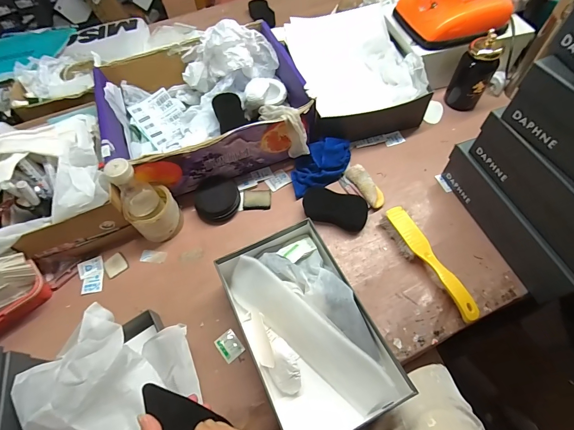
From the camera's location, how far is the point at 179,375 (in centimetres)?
46.1

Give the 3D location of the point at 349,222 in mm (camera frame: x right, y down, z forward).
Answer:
(122, 14, 628)

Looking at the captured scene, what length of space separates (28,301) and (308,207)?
0.521m

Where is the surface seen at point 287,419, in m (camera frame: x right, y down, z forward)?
(0.001, 0.304, 0.477)

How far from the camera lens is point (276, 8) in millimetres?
1129

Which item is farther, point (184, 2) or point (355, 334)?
point (184, 2)

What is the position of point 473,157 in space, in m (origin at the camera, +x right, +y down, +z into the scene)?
(0.333, -0.103, 0.573)

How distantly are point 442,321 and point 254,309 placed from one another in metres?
0.313

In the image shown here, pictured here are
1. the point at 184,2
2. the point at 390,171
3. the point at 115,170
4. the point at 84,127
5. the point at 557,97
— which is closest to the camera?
the point at 557,97

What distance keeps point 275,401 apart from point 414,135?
0.614 metres

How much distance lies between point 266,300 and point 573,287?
1.490 feet

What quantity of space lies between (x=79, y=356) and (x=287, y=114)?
1.618 feet

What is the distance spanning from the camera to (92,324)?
1.433 ft

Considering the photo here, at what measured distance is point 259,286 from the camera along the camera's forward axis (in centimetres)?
52.4

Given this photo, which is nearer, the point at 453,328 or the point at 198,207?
the point at 453,328

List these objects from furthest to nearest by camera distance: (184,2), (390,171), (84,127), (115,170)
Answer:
(184,2), (390,171), (84,127), (115,170)

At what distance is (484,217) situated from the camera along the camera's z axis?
0.590 metres

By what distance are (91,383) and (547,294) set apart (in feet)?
2.241

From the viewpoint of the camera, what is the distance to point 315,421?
1.561 ft

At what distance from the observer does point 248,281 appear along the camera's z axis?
531 millimetres

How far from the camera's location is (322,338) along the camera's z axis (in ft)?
1.578

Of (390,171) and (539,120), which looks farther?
(390,171)

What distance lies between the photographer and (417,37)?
72.2cm
